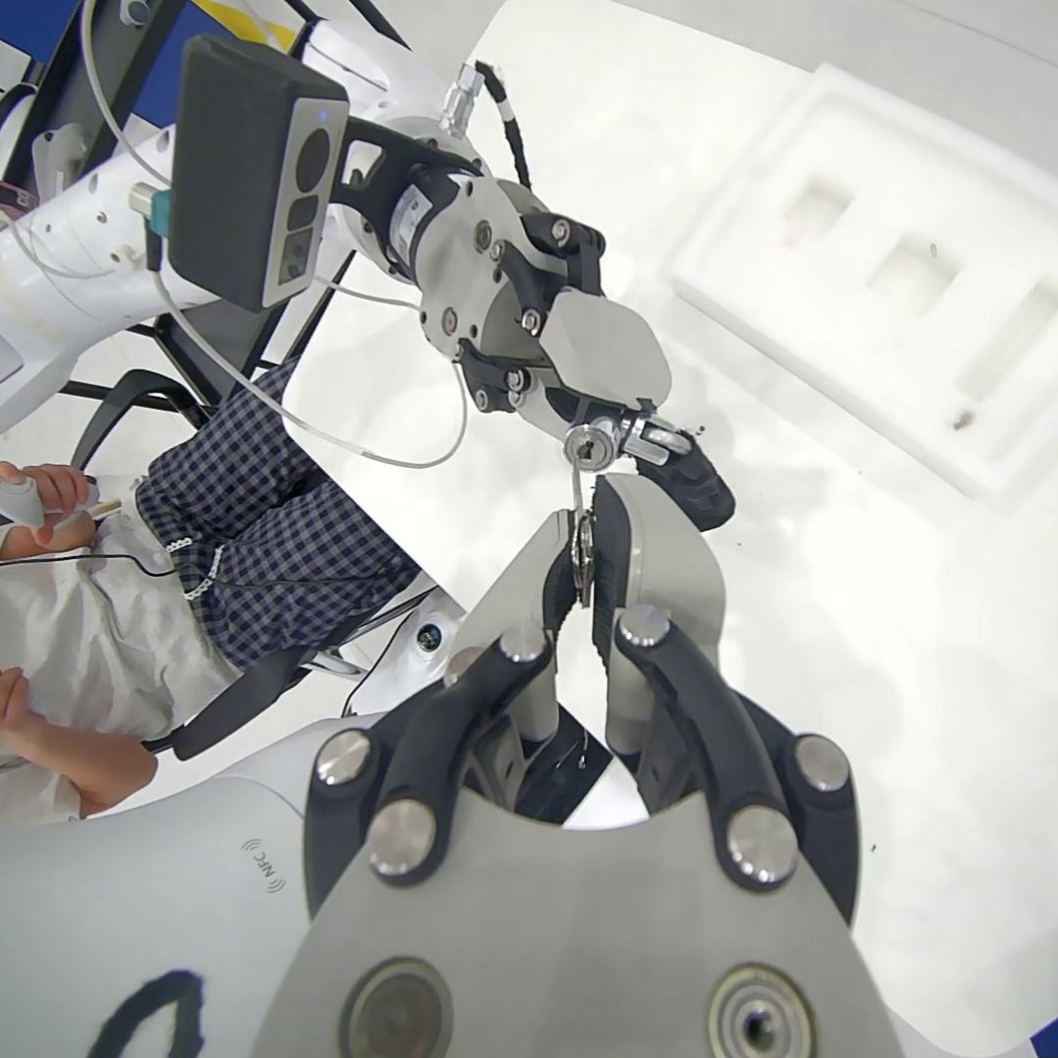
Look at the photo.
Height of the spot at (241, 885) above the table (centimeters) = 25
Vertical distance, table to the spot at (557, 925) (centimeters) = 39
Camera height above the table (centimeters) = 43
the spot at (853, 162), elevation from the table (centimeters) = 3
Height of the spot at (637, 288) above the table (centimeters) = 0
